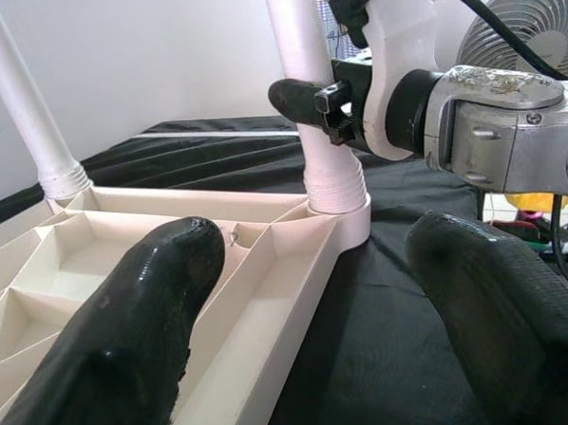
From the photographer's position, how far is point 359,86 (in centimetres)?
23.3

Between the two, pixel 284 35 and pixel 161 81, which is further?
pixel 161 81

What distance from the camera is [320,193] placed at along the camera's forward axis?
1.022 ft

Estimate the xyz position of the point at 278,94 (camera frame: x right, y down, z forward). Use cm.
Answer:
(-0.4, -8.3, 27.2)

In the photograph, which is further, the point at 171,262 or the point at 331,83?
the point at 331,83

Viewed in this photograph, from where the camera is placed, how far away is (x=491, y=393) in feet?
0.222

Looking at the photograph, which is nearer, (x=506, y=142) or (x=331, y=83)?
(x=506, y=142)

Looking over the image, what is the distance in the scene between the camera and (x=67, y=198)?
0.406 metres

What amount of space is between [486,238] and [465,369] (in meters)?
0.026

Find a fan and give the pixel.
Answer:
[527, 25]

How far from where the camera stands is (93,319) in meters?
0.061

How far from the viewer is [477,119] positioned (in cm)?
18.7

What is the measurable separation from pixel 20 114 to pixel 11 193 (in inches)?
9.87

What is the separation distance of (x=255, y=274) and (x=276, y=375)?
0.089 metres

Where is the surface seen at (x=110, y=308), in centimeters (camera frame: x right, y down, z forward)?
(-2.8, 1.6, 6.2)

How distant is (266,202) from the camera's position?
348mm

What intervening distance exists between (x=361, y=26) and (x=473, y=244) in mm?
173

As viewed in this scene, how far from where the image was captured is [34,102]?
395 millimetres
